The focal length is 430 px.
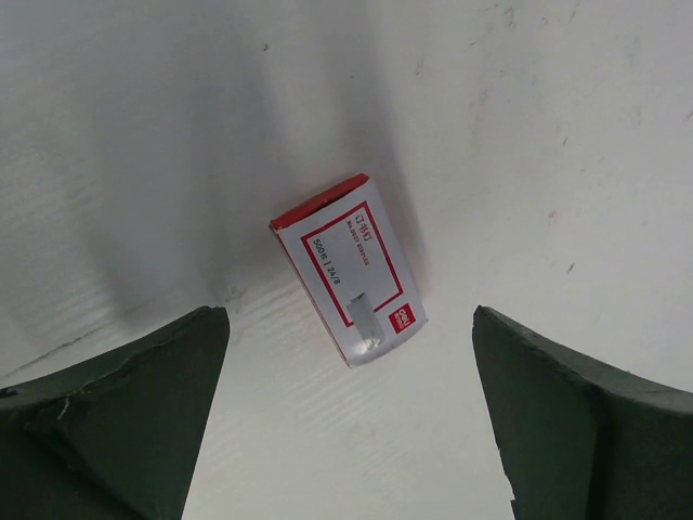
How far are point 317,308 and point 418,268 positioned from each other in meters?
0.050

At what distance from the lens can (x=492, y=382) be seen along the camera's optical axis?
128mm

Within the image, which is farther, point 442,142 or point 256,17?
point 442,142

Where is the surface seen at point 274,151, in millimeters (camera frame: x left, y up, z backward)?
(24, 38, -143)

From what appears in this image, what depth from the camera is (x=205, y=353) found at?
13.0 cm

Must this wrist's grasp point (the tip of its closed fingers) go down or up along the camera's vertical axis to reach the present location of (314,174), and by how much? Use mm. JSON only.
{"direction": "up", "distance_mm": 50}

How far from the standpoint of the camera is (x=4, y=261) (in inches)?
5.04

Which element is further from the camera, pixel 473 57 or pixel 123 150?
pixel 473 57

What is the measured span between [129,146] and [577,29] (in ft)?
0.561

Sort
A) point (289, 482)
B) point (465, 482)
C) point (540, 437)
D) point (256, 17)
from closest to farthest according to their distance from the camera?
point (540, 437) → point (256, 17) → point (289, 482) → point (465, 482)

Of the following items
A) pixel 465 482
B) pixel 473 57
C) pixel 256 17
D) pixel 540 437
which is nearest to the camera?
pixel 540 437

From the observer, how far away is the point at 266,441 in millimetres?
188

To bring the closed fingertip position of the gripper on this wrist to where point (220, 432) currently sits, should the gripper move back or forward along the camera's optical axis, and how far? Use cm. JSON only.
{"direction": "forward", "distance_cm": 2.9}

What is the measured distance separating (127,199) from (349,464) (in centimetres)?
16.0

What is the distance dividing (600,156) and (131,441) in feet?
0.693

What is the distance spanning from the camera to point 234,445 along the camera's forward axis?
18.3 centimetres

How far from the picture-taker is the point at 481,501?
26.4 cm

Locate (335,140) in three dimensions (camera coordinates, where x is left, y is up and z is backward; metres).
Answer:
(0.004, 0.043, -0.149)

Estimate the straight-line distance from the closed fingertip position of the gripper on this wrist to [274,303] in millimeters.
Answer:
32

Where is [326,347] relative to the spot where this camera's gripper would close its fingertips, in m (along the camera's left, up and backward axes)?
(0.009, -0.017, -0.031)

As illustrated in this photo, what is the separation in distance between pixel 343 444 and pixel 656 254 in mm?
199

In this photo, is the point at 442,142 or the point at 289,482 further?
the point at 289,482

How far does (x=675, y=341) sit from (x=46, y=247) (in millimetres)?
343

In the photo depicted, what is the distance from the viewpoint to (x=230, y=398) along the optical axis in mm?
174

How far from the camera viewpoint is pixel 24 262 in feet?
0.427

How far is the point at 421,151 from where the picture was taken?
0.162 metres

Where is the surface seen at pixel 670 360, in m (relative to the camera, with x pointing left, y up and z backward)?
(-0.215, -0.064, -0.279)
